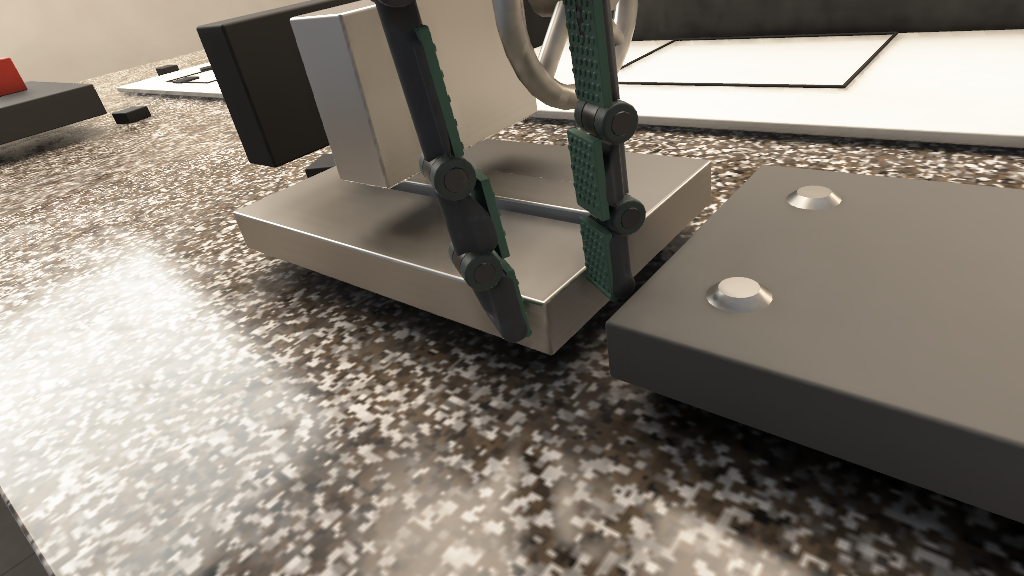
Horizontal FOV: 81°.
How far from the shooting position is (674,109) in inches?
23.16

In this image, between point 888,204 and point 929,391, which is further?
point 888,204

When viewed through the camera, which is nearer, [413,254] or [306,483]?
[306,483]

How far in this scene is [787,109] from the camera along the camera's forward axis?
53.6cm

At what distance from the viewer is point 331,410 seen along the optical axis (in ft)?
0.985

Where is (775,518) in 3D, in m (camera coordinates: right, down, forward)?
(0.093, 0.082, 0.211)

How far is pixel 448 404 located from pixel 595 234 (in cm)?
11.0

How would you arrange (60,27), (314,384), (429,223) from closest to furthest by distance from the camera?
(314,384) → (429,223) → (60,27)

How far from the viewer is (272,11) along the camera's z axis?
0.379m

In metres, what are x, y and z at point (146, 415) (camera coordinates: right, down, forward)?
(-0.197, 0.069, 0.321)

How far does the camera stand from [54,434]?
0.319 metres

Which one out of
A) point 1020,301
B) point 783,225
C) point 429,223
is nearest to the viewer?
point 1020,301

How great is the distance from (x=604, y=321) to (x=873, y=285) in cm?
13.2

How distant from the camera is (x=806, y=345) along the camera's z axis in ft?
0.694

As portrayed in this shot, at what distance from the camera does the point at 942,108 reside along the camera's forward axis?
1.573ft

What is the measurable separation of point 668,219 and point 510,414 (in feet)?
0.485

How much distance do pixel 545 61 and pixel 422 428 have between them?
0.582ft

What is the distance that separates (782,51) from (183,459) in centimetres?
74.5

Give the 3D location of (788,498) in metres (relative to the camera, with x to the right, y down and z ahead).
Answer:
(0.101, 0.077, 0.217)

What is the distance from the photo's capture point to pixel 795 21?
30.21 inches

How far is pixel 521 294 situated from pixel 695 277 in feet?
0.252

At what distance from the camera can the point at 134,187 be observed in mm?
708
